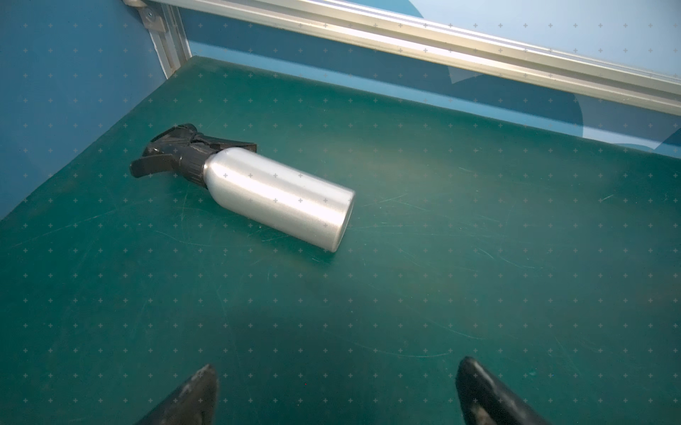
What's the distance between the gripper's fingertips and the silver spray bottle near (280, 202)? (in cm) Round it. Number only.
10

